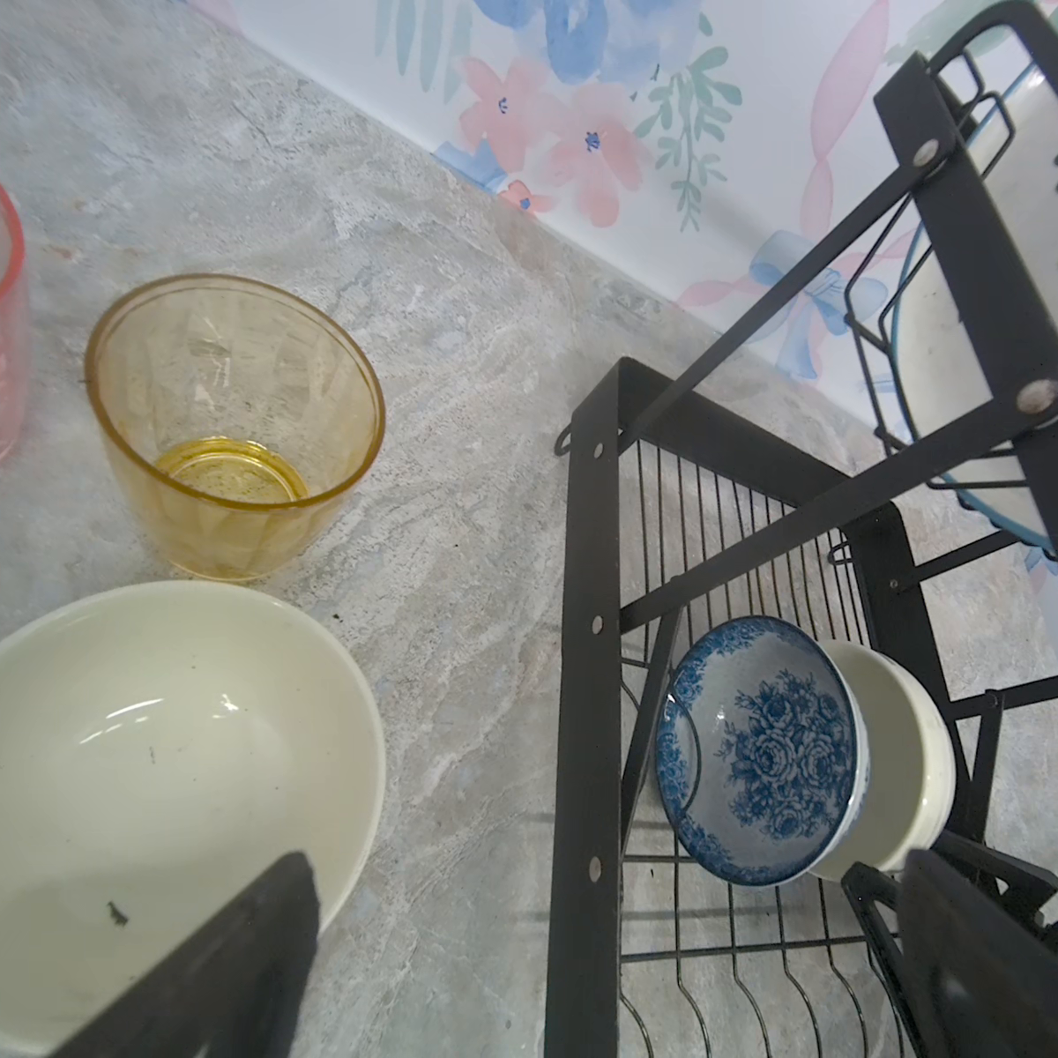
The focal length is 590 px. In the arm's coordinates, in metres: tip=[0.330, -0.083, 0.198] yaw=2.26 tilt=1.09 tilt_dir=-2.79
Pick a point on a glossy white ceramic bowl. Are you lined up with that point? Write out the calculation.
Glossy white ceramic bowl: pixel (912, 765)
Going straight down, the gripper lands at: (338, 905)
Offset right in the image: about 0.223 m
Offset up in the image: about 0.052 m
Image right, in the arm's axes = (cos(yaw), sin(yaw)) = (cos(2.26), sin(2.26)) = (-0.636, 0.772)
Image up, in the arm's axes = (-sin(yaw), cos(yaw)) = (-0.772, -0.636)
Move = offset right * image right + offset up * image up = 0.223 * (-0.636, 0.772) + 0.052 * (-0.772, -0.636) = (-0.182, 0.139) m
Target = tip + move = (0.330, -0.083) + (-0.182, 0.139) = (0.148, 0.056) m
Length of the move = sqrt((-0.182)^2 + 0.139^2) = 0.229 m
Lined up (within 0.02 m)? 0.229 >= 0.02, so no
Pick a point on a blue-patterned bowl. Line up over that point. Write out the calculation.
Blue-patterned bowl: pixel (759, 733)
Going straight down, the gripper lands at: (338, 905)
Offset right in the image: about 0.192 m
Offset up in the image: about 0.075 m
Image right, in the arm's axes = (cos(yaw), sin(yaw)) = (cos(2.26), sin(2.26)) = (-0.636, 0.772)
Image up, in the arm's axes = (-sin(yaw), cos(yaw)) = (-0.772, -0.636)
Move = offset right * image right + offset up * image up = 0.192 * (-0.636, 0.772) + 0.075 * (-0.772, -0.636) = (-0.180, 0.101) m
Target = tip + move = (0.330, -0.083) + (-0.180, 0.101) = (0.150, 0.018) m
Length of the move = sqrt((-0.180)^2 + 0.101^2) = 0.206 m
Lined up before the move (within 0.02 m)? 0.206 >= 0.02, so no
